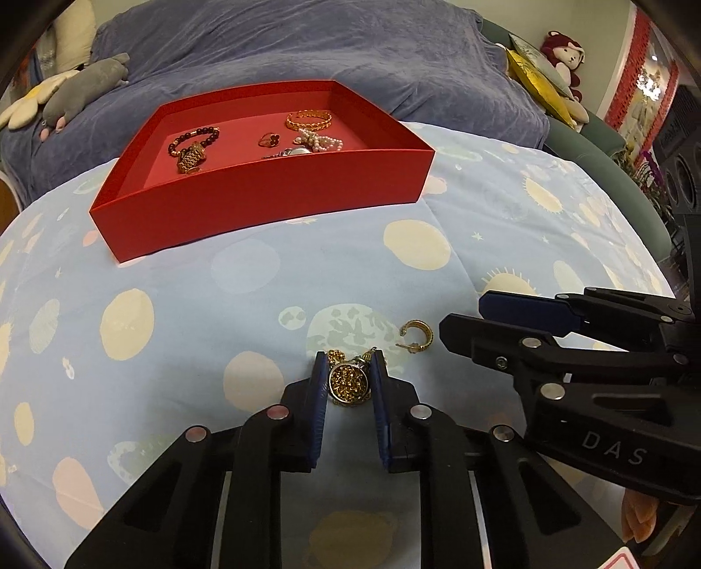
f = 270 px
Quick one: depth of the blue planet-print cloth at (246, 267)? (Unit: mm) Number only.
153

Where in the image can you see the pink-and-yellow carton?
pink-and-yellow carton not found

Point to a red cardboard tray, then give the depth in mm.
(262, 197), 155 mm

